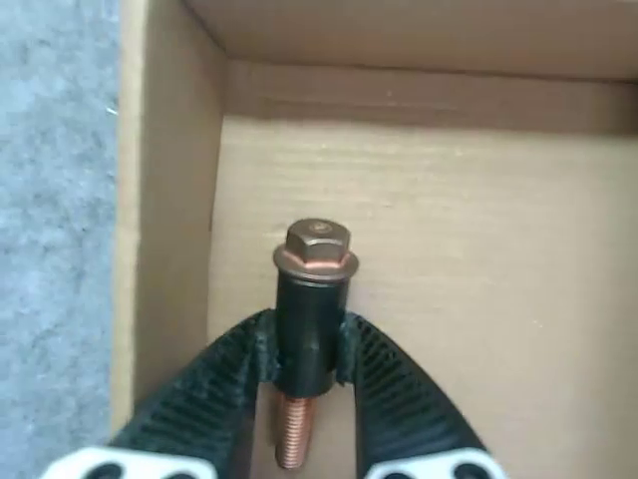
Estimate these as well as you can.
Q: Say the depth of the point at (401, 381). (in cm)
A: 9.8 cm
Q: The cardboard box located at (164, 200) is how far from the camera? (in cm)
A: 9.7 cm
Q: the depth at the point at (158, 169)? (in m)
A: 0.092 m
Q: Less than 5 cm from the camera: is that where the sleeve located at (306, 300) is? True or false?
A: False
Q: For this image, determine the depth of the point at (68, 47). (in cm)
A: 13.4 cm
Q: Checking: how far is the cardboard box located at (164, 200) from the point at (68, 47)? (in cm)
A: 7.5 cm
